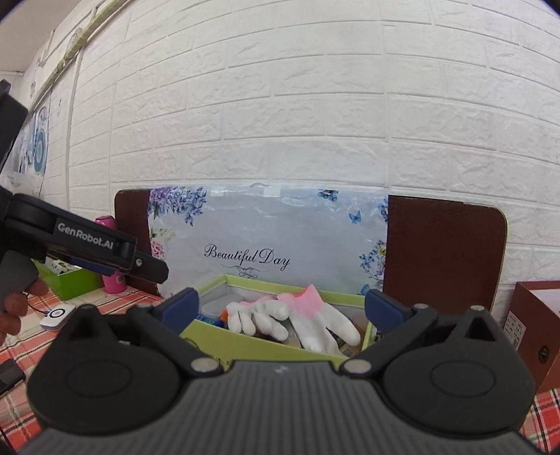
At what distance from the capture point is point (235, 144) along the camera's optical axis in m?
0.459

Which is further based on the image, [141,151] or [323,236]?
[141,151]

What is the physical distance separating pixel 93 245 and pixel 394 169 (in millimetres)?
393

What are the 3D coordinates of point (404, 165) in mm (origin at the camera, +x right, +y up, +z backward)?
(192, 95, -366)

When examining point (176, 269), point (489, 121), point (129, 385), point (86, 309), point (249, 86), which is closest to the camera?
point (129, 385)

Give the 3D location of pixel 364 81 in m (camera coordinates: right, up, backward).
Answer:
(0.137, 0.236, -0.362)

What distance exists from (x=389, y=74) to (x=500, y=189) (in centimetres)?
26.4

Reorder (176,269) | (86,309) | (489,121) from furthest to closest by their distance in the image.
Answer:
1. (176,269)
2. (489,121)
3. (86,309)

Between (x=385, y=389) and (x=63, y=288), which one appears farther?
(x=63, y=288)

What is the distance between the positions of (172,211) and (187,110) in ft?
0.708

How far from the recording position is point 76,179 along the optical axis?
0.690 meters

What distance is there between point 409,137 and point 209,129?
0.364 metres

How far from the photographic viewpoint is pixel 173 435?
3.2 cm

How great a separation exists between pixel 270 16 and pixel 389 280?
1.751 feet

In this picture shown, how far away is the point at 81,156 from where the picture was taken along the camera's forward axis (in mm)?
662

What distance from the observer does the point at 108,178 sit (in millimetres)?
611

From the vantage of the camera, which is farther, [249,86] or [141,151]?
[141,151]

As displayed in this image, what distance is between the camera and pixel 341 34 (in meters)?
0.356

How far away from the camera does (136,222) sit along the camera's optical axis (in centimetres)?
55.6

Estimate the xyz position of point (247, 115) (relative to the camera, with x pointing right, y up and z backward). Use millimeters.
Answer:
(-60, 203, -442)

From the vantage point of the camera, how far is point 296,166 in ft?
1.401

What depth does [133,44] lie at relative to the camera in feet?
1.712

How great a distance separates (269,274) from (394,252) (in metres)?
0.212
